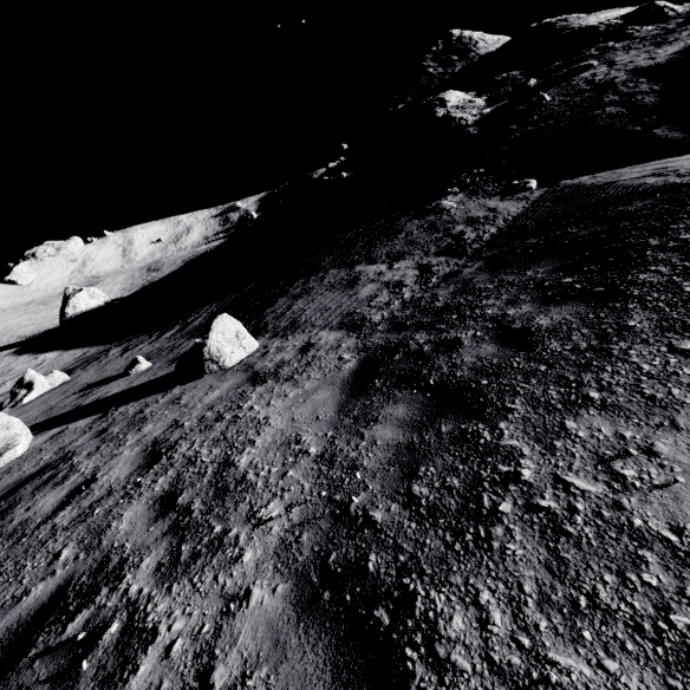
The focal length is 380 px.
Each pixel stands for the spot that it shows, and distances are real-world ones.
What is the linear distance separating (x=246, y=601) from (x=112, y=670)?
89cm

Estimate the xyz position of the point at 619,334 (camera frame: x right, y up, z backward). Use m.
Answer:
(2.44, 0.09, -3.41)

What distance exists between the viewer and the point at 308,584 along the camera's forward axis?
8.13 ft

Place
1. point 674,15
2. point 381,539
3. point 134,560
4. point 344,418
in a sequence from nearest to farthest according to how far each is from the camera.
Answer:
point 381,539
point 134,560
point 344,418
point 674,15

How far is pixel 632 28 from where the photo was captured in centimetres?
2417

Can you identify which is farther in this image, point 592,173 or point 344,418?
point 592,173

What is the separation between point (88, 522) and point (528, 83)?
30910 millimetres

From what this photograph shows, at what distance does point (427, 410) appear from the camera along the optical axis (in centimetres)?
370

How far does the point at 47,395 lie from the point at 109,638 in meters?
14.9

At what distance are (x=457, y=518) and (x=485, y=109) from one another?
28.5 meters

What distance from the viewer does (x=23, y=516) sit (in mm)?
4828

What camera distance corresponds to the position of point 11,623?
10.1ft

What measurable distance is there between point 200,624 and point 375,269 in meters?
9.48

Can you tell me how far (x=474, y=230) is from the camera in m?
10.7

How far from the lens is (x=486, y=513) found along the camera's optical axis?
2.37 metres

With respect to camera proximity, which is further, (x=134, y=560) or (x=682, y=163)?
(x=682, y=163)

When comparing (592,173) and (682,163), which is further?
(592,173)

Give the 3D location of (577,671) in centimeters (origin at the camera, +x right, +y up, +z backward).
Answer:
(94, -132, -157)

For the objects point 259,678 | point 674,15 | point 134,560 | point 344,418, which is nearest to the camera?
point 259,678

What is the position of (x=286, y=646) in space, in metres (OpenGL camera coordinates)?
(-0.33, -1.71, -2.16)

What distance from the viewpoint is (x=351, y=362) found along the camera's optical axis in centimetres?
580

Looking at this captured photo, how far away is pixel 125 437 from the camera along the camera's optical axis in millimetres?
6287

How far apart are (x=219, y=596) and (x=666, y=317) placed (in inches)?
168
